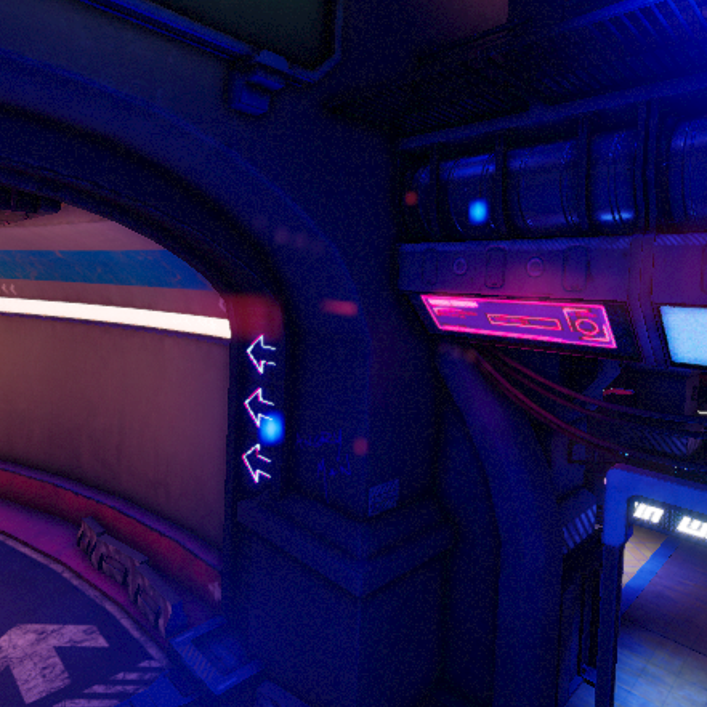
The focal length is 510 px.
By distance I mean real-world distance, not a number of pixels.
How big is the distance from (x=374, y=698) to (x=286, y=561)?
3.26 metres

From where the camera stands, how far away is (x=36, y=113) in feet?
26.6

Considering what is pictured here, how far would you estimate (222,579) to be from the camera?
15.0m

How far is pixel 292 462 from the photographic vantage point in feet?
42.2

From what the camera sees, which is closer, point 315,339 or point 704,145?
point 704,145

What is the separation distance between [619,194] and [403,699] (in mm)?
11448

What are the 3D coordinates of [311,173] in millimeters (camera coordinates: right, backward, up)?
(-733, -9064, 3270)

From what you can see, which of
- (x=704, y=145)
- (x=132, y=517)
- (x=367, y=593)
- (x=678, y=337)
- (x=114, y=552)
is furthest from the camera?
(x=132, y=517)

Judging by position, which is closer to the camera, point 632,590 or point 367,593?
point 367,593

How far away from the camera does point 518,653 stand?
36.4ft

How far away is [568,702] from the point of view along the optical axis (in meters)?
12.4

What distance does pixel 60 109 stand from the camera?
7.79 m

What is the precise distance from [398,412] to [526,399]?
284 cm

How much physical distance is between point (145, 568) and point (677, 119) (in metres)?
17.4

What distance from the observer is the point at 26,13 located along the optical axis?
6005 mm

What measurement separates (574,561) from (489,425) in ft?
16.6

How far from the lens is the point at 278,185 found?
8628mm

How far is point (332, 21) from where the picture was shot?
8078 mm

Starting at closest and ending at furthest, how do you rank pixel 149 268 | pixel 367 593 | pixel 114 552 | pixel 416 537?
pixel 367 593 < pixel 416 537 < pixel 149 268 < pixel 114 552

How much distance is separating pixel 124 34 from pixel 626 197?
7583 millimetres

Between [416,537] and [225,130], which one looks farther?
[416,537]

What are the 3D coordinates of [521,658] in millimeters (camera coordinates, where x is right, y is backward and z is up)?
(3541, -11093, -6258)

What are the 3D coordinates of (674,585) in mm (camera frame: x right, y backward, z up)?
(10668, -17090, -7623)
